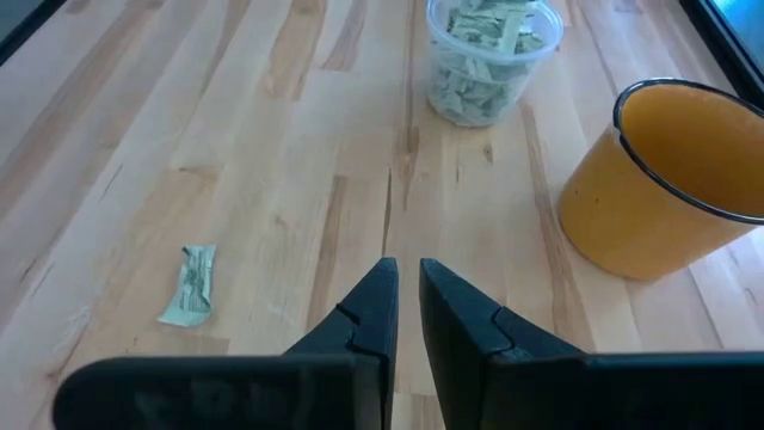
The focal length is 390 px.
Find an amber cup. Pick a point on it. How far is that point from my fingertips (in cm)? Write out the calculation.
Where the fingertips would meet: at (416, 280), depth ≈ 10.9 cm
Amber cup: at (661, 201), depth ≈ 21.3 cm
Forward = object depth − fingertip depth = 21.3 − 10.9 = 10.4 cm
Right of the fingertips ≈ 14.6 cm
Down from the fingertips ≈ -2.5 cm
Total distance = √(forward² + right² + down²) = √(10.4² + 14.6² + (-2.5)²) = 18.1 cm
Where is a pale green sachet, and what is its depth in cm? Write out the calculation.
Location: (189, 308)
Edges: (181, 326), (209, 244)
Size in the image = √((209 − 181)² + (326 − 244)²) = 87 px
Actual size ≈ 5.7 cm
Depth = focal length × actual size ÷ size in the image = 390 × 5.7 ÷ 87 = 25.6 cm
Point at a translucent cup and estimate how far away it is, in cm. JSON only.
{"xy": [475, 69], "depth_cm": 29.1}
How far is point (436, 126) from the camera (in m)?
0.349
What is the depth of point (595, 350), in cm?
24.9
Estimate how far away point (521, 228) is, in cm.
29.6
